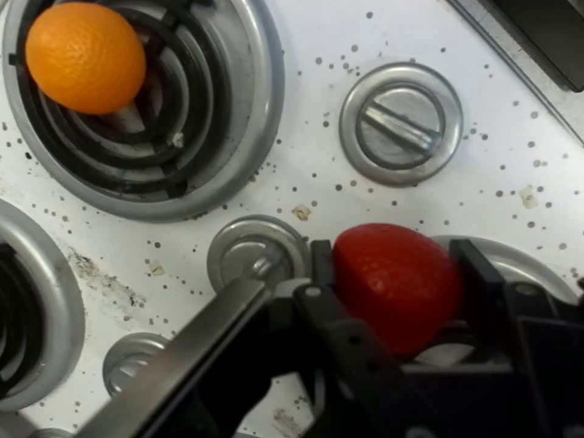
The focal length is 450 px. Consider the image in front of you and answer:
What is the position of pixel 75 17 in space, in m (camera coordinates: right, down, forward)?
(-0.084, -0.078, 0.180)

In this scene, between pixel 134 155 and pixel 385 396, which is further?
pixel 134 155

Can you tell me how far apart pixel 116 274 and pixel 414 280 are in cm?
17.5

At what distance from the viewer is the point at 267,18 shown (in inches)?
8.04

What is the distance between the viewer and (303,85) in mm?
210

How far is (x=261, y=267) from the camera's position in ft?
0.720

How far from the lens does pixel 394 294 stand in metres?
0.143

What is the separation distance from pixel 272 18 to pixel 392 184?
94 mm

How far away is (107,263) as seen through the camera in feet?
0.830

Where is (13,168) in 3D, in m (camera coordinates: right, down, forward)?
(-0.151, -0.028, 0.254)

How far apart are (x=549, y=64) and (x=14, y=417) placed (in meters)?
0.818

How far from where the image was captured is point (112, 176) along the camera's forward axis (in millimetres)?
226

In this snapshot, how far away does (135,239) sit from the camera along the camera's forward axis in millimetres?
246

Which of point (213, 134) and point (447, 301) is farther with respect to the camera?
point (213, 134)

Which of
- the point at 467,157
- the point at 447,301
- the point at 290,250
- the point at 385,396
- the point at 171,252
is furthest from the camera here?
the point at 171,252

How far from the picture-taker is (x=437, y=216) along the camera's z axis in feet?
0.680

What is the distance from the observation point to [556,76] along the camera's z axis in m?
0.713

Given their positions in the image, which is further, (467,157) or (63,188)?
(63,188)

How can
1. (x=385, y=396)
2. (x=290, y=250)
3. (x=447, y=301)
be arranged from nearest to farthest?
(x=385, y=396), (x=447, y=301), (x=290, y=250)

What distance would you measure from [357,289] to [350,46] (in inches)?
4.52

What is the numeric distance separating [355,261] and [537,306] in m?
0.058

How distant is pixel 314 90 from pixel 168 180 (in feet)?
0.268

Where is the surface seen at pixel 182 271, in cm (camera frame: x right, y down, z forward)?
(-5.9, 2.8, 24.4)
